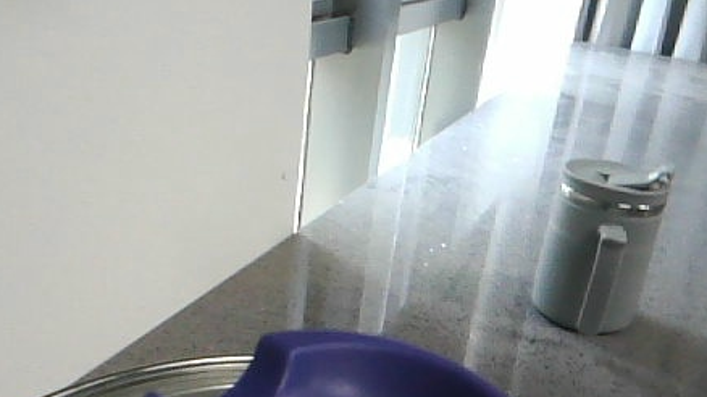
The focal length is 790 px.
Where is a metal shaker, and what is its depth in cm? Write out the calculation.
Position in the image: (607, 207)
Endpoints: (575, 328), (620, 163)
Size in pixels = √((620 - 575)² + (328 - 163)²) = 171 px
Real size ≈ 14.0 cm
Distance = focal length · real size / size in pixels = 790 · 14.0 / 171 = 64.7 cm
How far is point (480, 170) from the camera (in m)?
1.005
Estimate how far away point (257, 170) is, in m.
0.653
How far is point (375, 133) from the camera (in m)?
1.641
